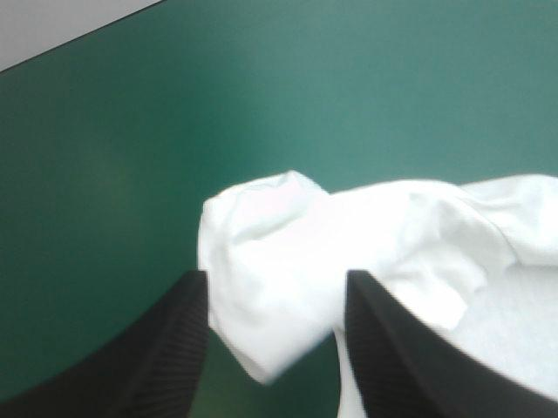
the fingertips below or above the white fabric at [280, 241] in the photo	Below.
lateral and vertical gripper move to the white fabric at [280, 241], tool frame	0.002 m right and 0.046 m down.
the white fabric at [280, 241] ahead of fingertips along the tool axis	0.122 m.
